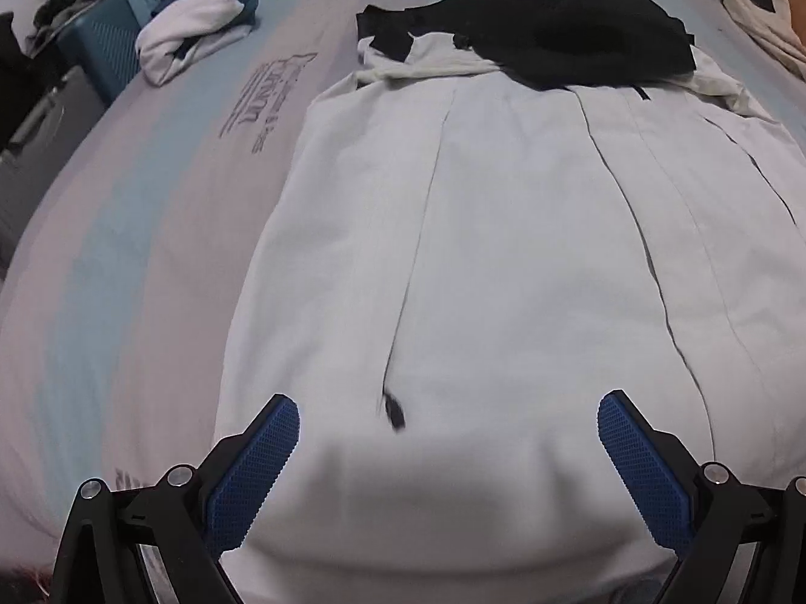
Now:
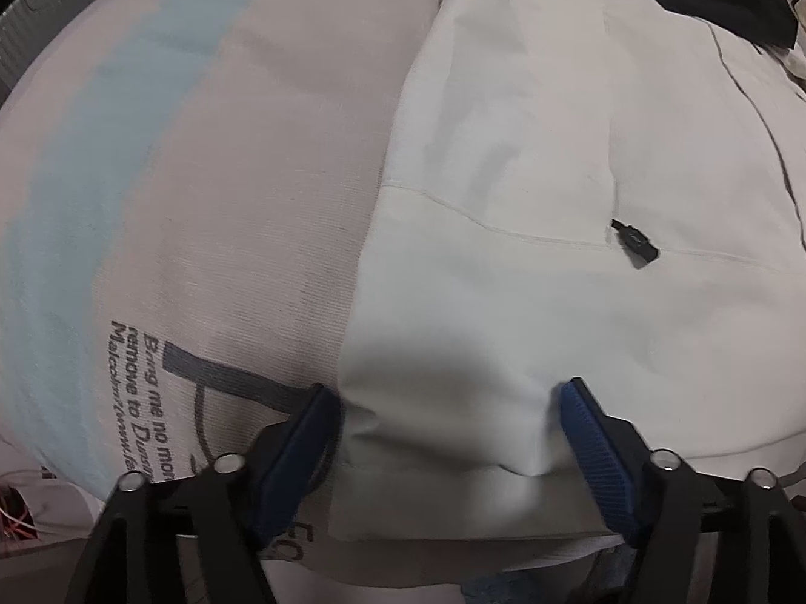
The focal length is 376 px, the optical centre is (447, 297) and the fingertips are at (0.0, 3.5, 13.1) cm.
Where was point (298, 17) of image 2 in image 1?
[197, 224]
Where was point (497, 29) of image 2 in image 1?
[312, 225]
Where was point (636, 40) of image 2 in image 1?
[465, 166]
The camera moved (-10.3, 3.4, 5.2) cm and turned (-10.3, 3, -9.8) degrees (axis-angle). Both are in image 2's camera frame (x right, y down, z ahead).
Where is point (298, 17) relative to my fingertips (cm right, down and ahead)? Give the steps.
Match in image 1: (197, 224)
Lens distortion: too large to triangulate
Depth ≈ 16.7 cm
Right of the camera ≈ -9.1 cm
Down from the camera ≈ -17.1 cm
Offset = (right, down, depth) − fingertips = (-9.1, -17.1, 16.7) − (0.0, 3.5, 13.1) = (-9.1, -20.6, 3.6) cm
Between the fingers? no
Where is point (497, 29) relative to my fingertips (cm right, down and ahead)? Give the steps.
Match in image 1: (312, 225)
Lens distortion: too large to triangulate
Depth ≈ 14.2 cm
Right of the camera ≈ 2.4 cm
Down from the camera ≈ -12.6 cm
Offset = (right, down, depth) − fingertips = (2.4, -12.6, 14.2) − (0.0, 3.5, 13.1) = (2.4, -16.1, 1.1) cm
Between the fingers? no
